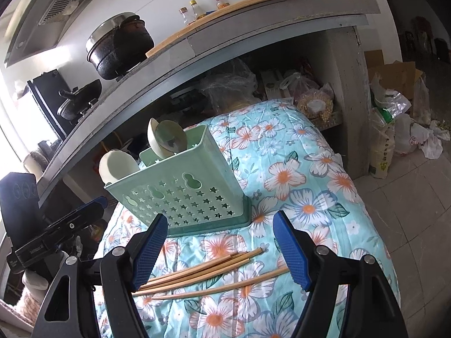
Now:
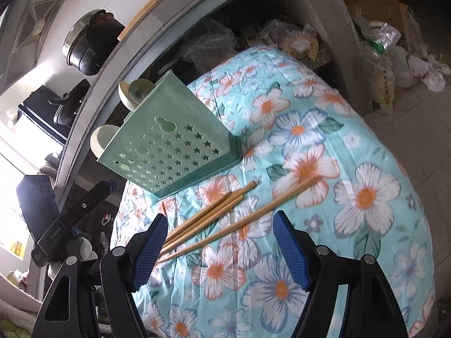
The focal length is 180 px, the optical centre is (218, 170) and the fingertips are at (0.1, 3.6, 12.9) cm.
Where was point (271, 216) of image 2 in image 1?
[273, 282]
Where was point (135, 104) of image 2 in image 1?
[162, 149]
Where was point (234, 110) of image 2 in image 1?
[249, 169]
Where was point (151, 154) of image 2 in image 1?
[165, 201]
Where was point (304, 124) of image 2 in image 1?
[315, 205]
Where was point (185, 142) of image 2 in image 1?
[205, 199]
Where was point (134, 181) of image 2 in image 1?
[137, 216]
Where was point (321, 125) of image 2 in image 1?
[330, 210]
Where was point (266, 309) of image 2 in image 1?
out of view
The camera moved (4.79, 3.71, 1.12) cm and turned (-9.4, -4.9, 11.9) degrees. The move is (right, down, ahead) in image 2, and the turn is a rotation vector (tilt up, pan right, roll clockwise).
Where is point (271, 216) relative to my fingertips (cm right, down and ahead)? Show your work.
In image 1: (273, 282)
Lens distortion: too large to triangulate
Depth ≈ 17.0 cm
Right of the camera ≈ 5.2 cm
Down from the camera ≈ 4.6 cm
Offset = (right, down, depth) - fingertips = (5.2, 4.6, 17.0) - (0.1, 3.6, 12.9) = (5.1, 1.0, 4.1) cm
Between the fingers? no
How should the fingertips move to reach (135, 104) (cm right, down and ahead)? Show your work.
In image 1: (162, 149)
Lens distortion: too large to triangulate
Depth ≈ 19.0 cm
Right of the camera ≈ -10.1 cm
Down from the camera ≈ -8.0 cm
Offset = (right, down, depth) - fingertips = (-10.1, -8.0, 19.0) - (0.1, 3.6, 12.9) = (-10.2, -11.6, 6.1) cm
Between the fingers? no
